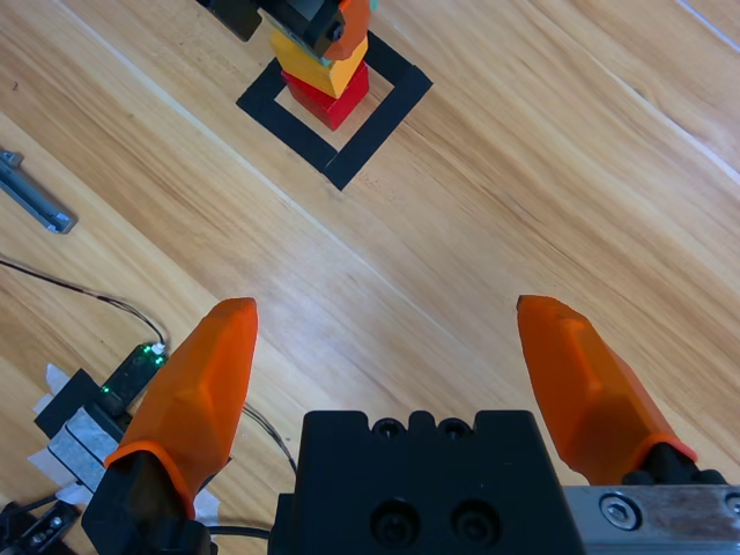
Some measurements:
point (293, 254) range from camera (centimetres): 33.2
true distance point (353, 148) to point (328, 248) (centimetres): 7.4
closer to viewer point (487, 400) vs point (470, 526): point (470, 526)
